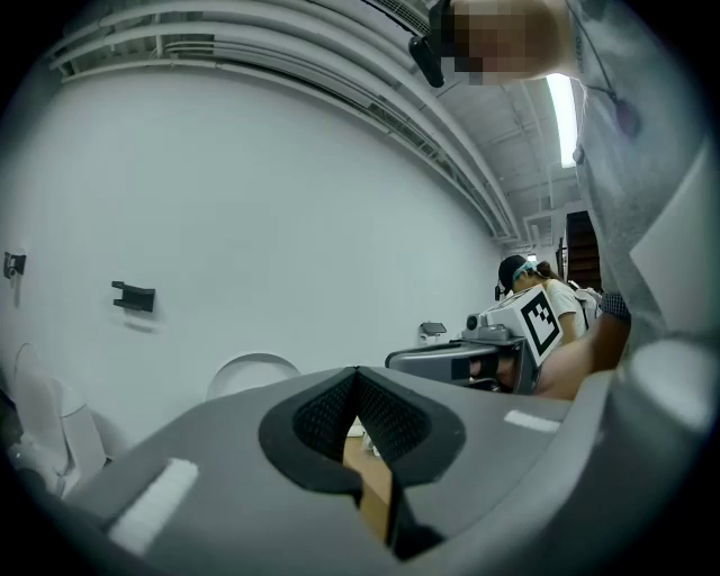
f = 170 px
> I'd like the distance from the camera to the point at [442, 171].
133.4 cm
> checking depth order, the point at [257, 239] or the point at [421, 326] nearer the camera?
The point at [257, 239]
> How far off is the point at [399, 433] from whoever took this picture?
6.1 cm
> How far does the point at [370, 160] lie from the point of view of this shot?
103.2 cm
